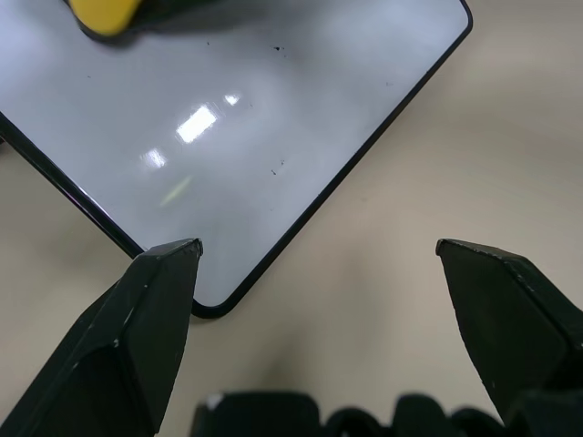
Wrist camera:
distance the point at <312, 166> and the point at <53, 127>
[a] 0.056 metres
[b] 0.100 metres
[b] 0.100 metres
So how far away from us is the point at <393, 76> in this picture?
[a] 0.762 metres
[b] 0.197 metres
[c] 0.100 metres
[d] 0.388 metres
[b] 0.197 metres
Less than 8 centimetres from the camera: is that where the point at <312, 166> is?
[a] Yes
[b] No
[b] No
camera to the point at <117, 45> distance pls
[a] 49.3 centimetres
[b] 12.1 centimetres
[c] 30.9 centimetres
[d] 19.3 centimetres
[b] 12.1 centimetres
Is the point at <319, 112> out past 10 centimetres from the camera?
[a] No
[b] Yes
[b] Yes
